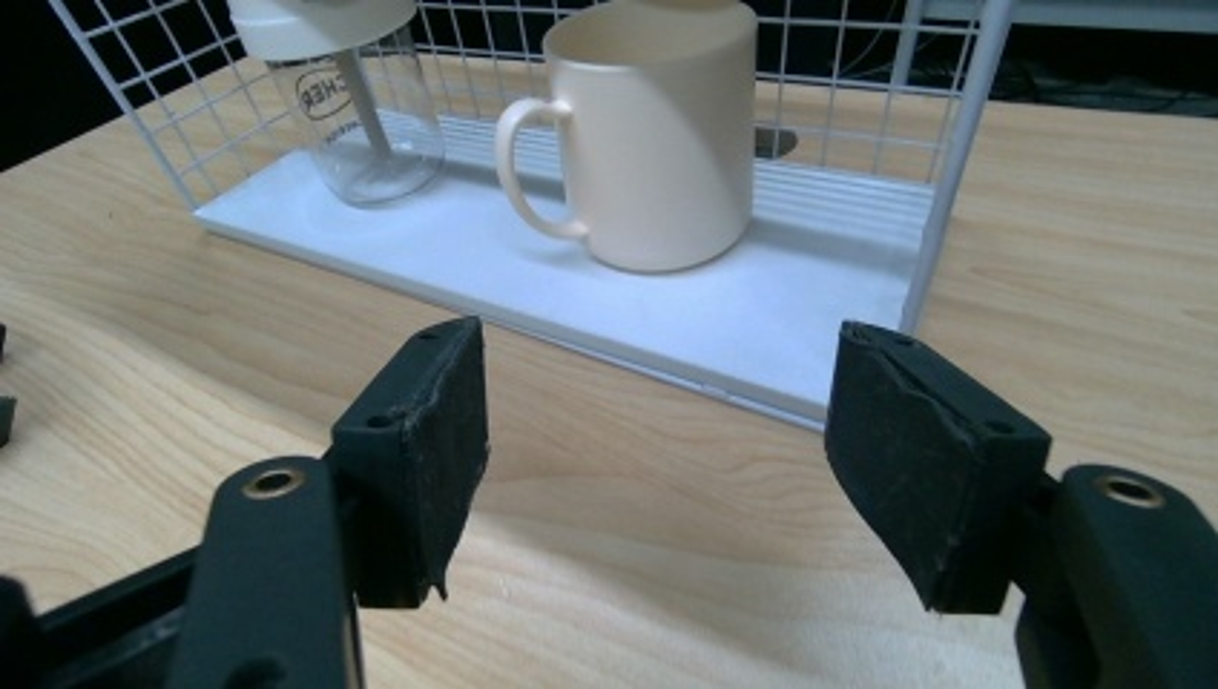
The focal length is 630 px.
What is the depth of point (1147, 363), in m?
0.231
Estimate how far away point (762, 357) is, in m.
0.233
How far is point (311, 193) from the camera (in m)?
0.369
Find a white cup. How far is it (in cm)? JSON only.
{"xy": [656, 179], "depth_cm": 23.9}
